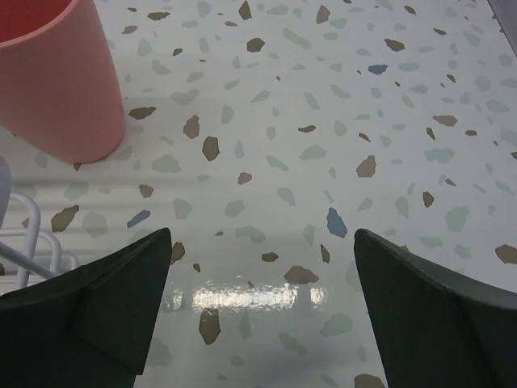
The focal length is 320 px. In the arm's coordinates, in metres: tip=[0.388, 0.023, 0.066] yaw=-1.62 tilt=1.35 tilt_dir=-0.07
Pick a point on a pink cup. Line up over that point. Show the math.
Pink cup: at (56, 77)
Where the gripper would land: (256, 268)
Offset right in the image ≈ -0.096 m
Offset up in the image ≈ 0.062 m
Image right, in the arm's axes = (cos(yaw), sin(yaw)) = (cos(-1.62), sin(-1.62)) = (-0.049, -0.999)
Image up, in the arm's axes = (-sin(yaw), cos(yaw)) = (0.999, -0.049)
Move = offset right · image right + offset up · image up = -0.096 · (-0.049, -0.999) + 0.062 · (0.999, -0.049) = (0.067, 0.093) m
Target = tip + move = (0.388, 0.023) + (0.067, 0.093) = (0.455, 0.116) m
Length of the move = √(0.067² + 0.093²) = 0.115 m
Lined up to begin with (within 0.02 m)? 0.115 ≥ 0.02, so no
